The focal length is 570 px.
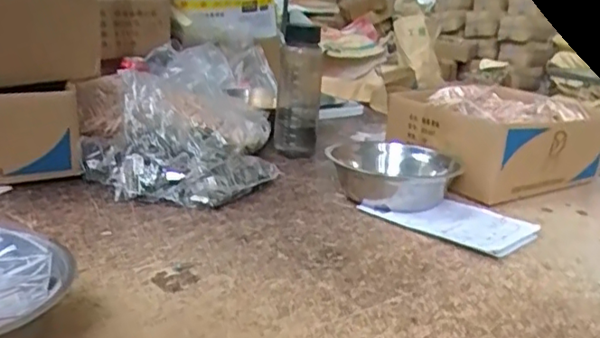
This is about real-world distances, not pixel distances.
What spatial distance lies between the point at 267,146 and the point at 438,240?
466mm

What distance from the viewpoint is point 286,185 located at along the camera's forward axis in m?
0.925

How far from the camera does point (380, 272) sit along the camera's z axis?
2.184 ft

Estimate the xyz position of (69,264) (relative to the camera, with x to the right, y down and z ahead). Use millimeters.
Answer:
(-198, 82, 491)

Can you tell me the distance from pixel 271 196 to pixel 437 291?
12.73 inches

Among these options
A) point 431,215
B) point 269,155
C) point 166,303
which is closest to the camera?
point 166,303

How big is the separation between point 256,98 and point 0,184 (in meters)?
0.634

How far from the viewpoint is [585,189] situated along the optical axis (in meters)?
1.026

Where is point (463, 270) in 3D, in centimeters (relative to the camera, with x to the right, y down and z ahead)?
(19.7, 12.3, 69.1)

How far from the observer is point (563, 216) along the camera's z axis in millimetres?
885

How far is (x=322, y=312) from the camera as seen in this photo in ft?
1.878

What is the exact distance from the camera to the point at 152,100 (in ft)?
2.779

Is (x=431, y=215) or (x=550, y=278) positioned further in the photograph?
(x=431, y=215)

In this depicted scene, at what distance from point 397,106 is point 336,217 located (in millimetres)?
305

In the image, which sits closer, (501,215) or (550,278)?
(550,278)

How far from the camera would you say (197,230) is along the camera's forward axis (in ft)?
2.405

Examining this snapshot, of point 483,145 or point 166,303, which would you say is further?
point 483,145

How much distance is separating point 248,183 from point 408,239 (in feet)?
0.865

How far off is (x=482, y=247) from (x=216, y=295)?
1.157ft

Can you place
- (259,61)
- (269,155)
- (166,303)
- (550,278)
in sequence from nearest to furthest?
(166,303), (550,278), (269,155), (259,61)

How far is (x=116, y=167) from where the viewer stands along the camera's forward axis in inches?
33.58

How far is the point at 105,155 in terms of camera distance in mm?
871

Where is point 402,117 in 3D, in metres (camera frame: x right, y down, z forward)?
(0.183, -0.093, 1.021)
